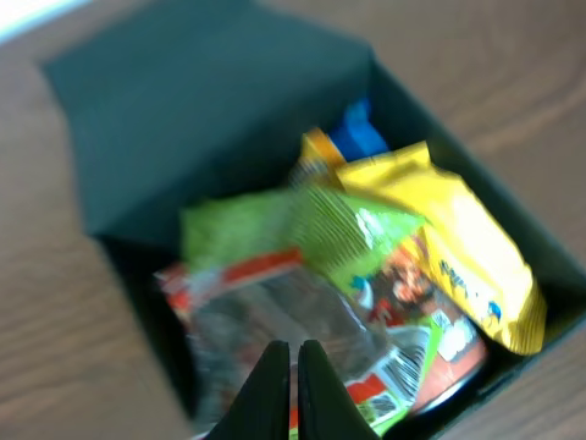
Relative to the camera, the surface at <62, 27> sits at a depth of 383 mm.
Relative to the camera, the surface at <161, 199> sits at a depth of 231 mm.
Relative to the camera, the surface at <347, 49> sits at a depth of 239 mm.
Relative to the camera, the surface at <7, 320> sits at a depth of 287 mm.
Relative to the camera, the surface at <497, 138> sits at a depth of 297 mm.
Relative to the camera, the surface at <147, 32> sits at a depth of 365 mm.
